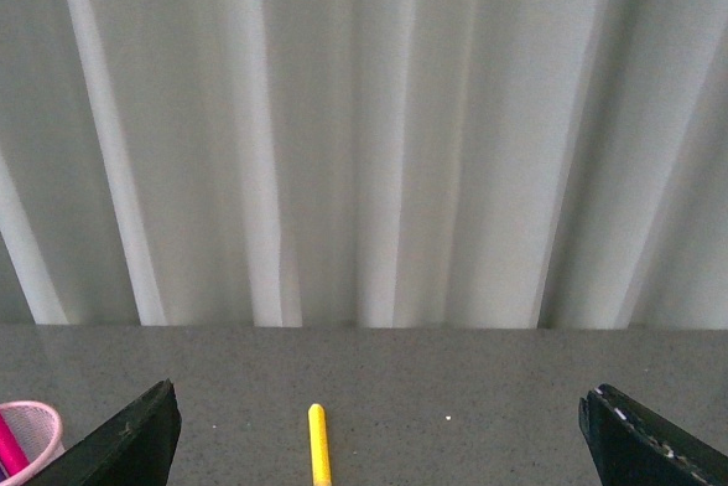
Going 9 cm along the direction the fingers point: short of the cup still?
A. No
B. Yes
B.
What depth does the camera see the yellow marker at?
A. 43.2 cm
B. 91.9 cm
A.
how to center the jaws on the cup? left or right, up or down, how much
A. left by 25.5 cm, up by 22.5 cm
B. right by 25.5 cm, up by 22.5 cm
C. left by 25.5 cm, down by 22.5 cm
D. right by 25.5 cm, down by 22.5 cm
C.
